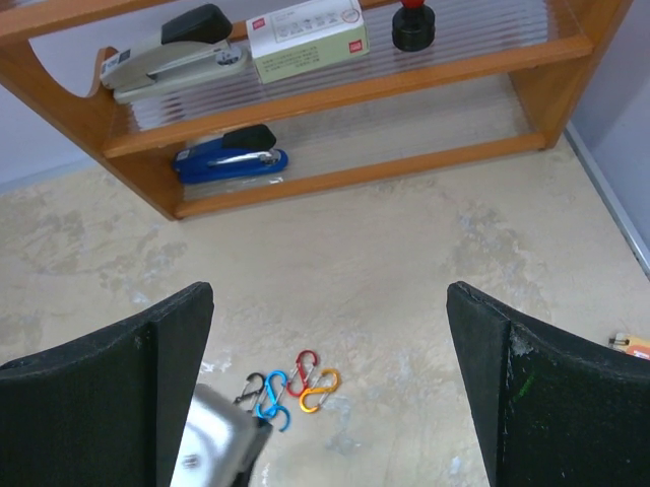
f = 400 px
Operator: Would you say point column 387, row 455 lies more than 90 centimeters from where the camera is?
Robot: no
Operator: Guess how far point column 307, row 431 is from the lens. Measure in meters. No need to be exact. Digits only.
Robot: 0.41
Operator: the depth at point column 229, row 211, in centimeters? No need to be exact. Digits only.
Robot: 53
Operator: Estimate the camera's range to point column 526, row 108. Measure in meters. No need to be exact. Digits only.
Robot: 0.50
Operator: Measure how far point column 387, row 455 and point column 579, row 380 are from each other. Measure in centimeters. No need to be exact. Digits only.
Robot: 37
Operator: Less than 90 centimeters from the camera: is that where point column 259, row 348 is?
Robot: yes
